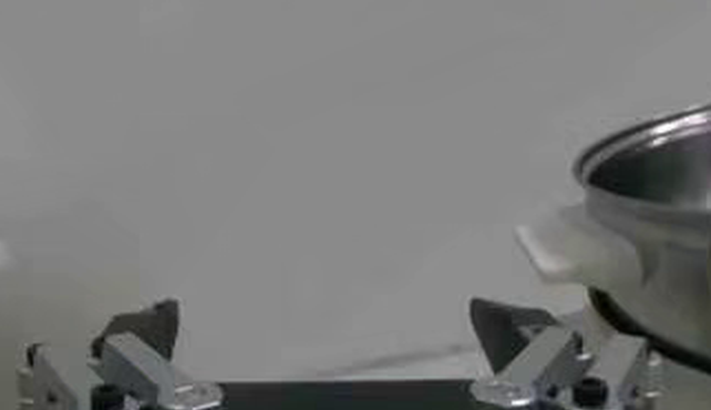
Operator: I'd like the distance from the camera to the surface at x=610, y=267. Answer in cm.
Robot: ~35.5 cm
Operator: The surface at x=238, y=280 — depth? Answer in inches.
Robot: ~28.1 in
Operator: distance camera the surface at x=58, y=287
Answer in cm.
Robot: ~71.2 cm
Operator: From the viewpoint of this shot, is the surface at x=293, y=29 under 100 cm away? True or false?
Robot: True
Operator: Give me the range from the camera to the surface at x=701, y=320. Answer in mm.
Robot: ~329 mm
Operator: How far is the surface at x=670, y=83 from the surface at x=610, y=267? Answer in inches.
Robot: ~15.2 in
